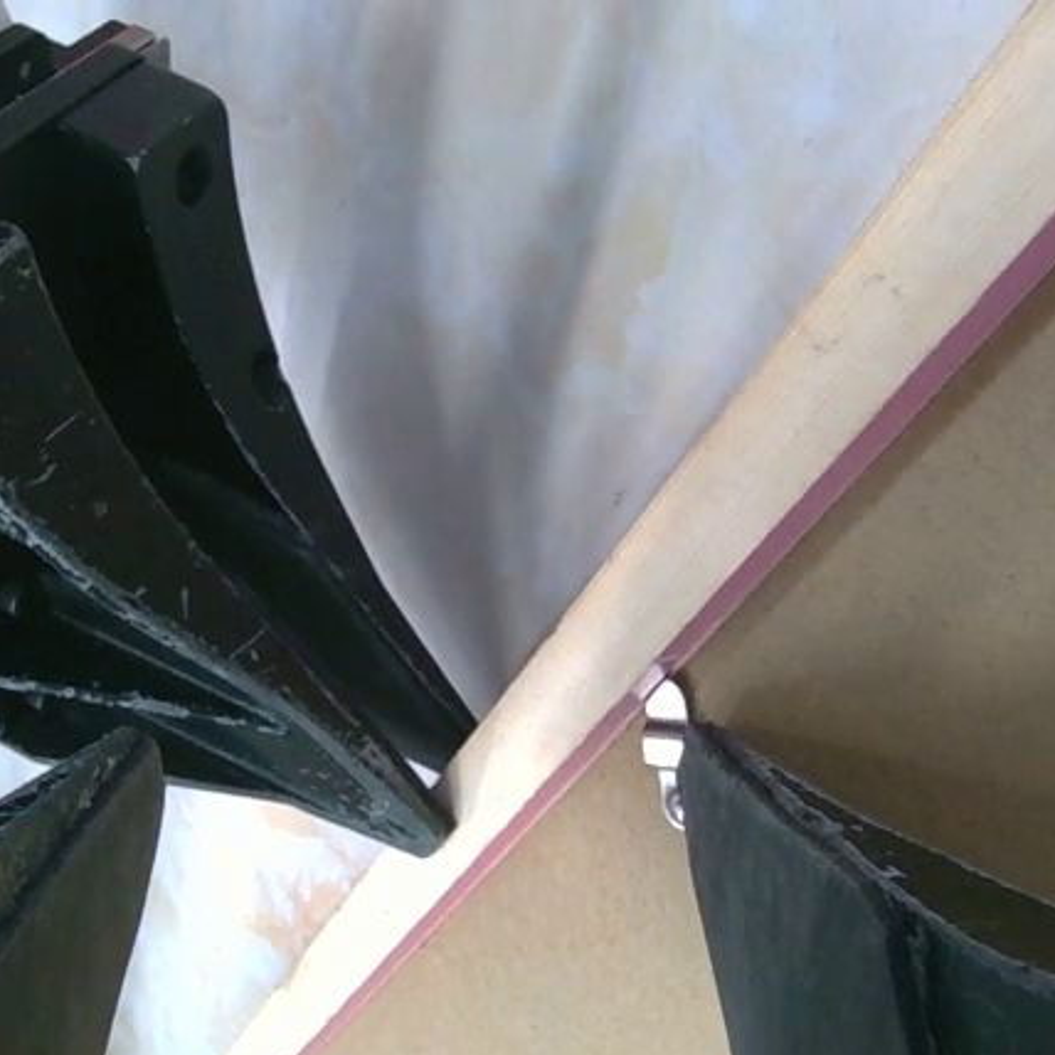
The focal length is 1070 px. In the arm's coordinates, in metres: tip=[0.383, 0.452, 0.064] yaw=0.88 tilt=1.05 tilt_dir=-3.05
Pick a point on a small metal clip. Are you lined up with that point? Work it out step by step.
Small metal clip: pixel (669, 701)
Going straight down, the gripper lands at: (532, 715)
Gap right in the image ~ 0.021 m
Gap up in the image ~ 0.006 m
Image right, in the arm's axes = (cos(yaw), sin(yaw)) = (cos(0.88), sin(0.88)) = (0.637, 0.771)
Image up, in the arm's axes = (-sin(yaw), cos(yaw)) = (-0.771, 0.637)
Move = gap right * image right + gap up * image up = 0.021 * (0.637, 0.771) + 0.006 * (-0.771, 0.637) = (0.009, 0.020) m
New position = tip + move = (0.383, 0.452) + (0.009, 0.020) = (0.392, 0.472) m
Length of the move = sqrt(0.009**2 + 0.020**2) = 0.022 m
Lined up (within 0.02 m)? 0.022 >= 0.02, so no
